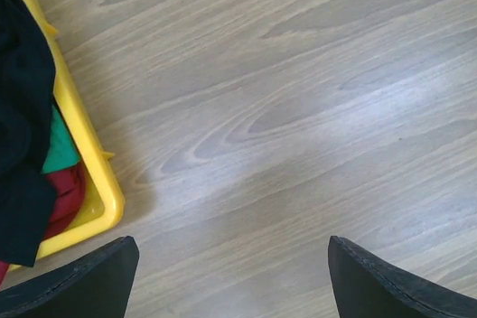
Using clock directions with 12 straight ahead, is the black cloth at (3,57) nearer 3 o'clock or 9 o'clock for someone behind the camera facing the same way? 9 o'clock
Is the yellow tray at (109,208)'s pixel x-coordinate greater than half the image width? no
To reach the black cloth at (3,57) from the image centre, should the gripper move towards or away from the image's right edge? away from
